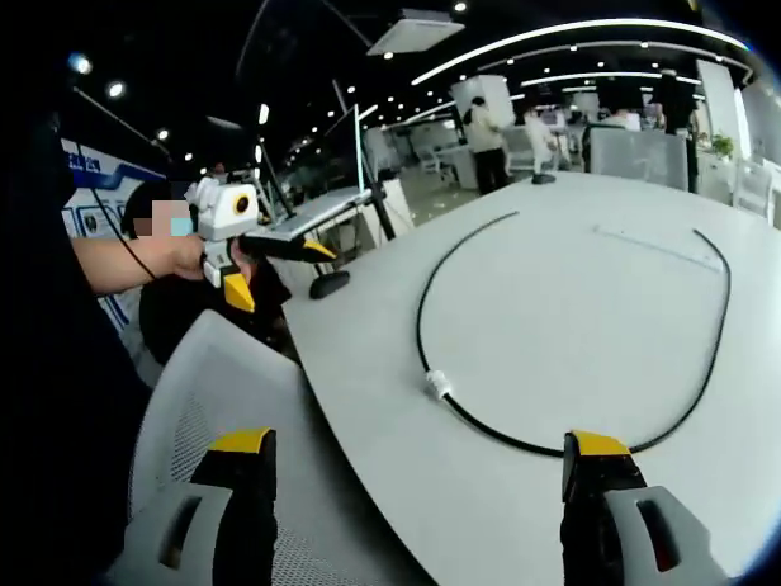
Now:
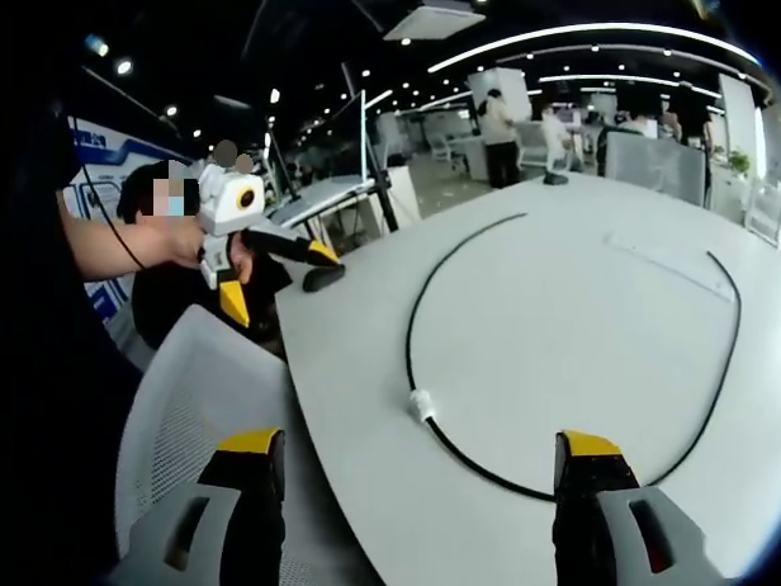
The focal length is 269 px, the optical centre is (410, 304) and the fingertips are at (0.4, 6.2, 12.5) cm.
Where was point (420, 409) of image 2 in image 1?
[437, 387]
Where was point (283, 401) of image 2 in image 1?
[301, 403]
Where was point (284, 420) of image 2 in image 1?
[304, 420]
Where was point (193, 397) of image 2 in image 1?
[211, 400]
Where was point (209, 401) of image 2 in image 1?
[229, 402]
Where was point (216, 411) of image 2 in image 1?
[236, 411]
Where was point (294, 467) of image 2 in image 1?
[320, 463]
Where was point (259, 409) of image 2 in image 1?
[278, 410]
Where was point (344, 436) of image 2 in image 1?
[365, 425]
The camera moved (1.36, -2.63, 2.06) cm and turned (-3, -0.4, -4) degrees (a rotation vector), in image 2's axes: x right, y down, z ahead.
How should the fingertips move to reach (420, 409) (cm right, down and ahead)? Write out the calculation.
Match in image 1: (437, 387)
Lens distortion: small
Without the rotation = (437, 387) rotated by (3, 0.4, 4) degrees = (433, 374)
Shift in y = 374 - 409 = -35 px
Pixels from centre = 374 - 304 = 70 px
Depth = (focal length * move down - pixels from centre * move ahead) / shift = (269 * (-2.63) - 70 * 2.06) / (-35) = (-707.47 - 144.2) / (-35) = -851.67 / (-35) = 24.3 cm
Right of the camera: about 1.0 cm
Down from the camera: about 10.0 cm
From the fingertips = (right, down, depth) - fingertips = (1.0, 10.0, 24.3) - (0.4, 6.2, 12.5) = (0.6, 3.8, 11.8) cm
Between the fingers? no
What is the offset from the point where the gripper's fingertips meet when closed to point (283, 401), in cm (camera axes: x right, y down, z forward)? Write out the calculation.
Match in image 1: (301, 403)
Lens distortion: too large to triangulate
Depth: about 31.5 cm
Right of the camera: about -17.1 cm
Down from the camera: about 13.0 cm
From the fingertips = (right, down, depth) - fingertips = (-17.1, 13.0, 31.5) - (0.4, 6.2, 12.5) = (-17.5, 6.8, 19.0) cm
Between the fingers? no
